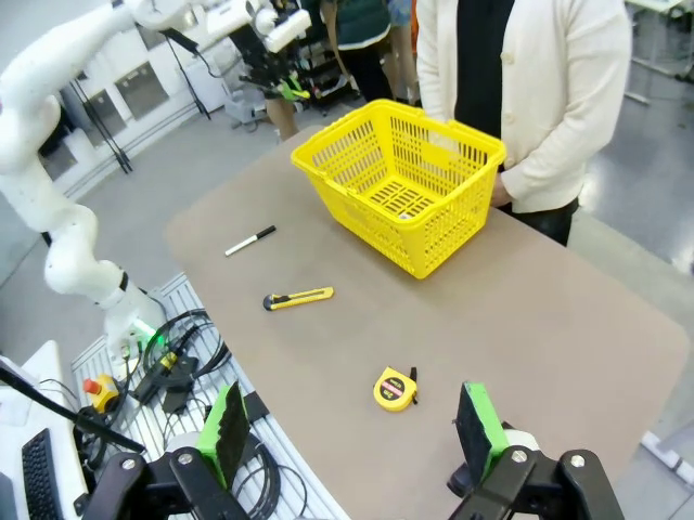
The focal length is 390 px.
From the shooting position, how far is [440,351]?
61.8 cm

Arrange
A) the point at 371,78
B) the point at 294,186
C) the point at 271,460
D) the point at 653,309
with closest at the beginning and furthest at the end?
the point at 653,309 → the point at 271,460 → the point at 294,186 → the point at 371,78

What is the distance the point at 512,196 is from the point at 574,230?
1338mm

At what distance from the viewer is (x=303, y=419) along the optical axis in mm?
605

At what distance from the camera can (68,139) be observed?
3.233 metres

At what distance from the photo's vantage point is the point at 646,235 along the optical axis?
1.620m

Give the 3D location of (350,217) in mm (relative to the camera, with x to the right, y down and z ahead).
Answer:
(7, -102, 756)

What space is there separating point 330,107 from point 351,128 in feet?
8.520

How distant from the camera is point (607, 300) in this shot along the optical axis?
58.0cm

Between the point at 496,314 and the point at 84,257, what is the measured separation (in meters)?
0.855

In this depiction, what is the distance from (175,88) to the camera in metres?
3.725

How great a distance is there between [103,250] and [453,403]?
311.1 cm

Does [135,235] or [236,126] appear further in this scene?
[236,126]

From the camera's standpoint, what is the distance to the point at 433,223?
0.598 metres

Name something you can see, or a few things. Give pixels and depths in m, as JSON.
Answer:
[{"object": "tape measure", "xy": [395, 388], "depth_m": 0.577}, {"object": "marker", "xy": [251, 241], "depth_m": 0.910}, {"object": "knife", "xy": [298, 298], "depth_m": 0.757}]

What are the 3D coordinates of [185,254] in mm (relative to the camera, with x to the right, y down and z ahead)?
(-417, -42, 962)

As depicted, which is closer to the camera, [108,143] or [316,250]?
[316,250]

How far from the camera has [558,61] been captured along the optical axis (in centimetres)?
53.8
